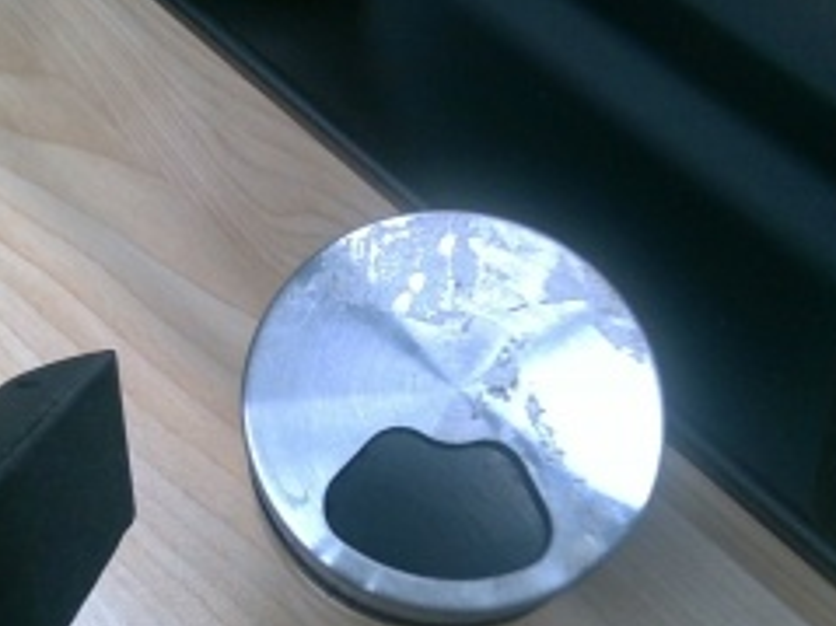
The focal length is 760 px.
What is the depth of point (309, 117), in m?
0.258
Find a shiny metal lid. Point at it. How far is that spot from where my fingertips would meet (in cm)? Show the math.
Where the fingertips would meet: at (457, 384), depth ≈ 11.2 cm
Shiny metal lid: at (452, 393), depth ≈ 11.6 cm
Forward = object depth − fingertip depth = 11.6 − 11.2 = 0.4 cm
Right of the fingertips ≈ 0.0 cm
Down from the fingertips ≈ 0.2 cm
Straight-line distance = √(forward² + right² + down²) = √(0.4² + 0.0² + 0.2²) = 0.4 cm
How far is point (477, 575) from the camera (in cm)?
10.6
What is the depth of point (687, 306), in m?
0.238
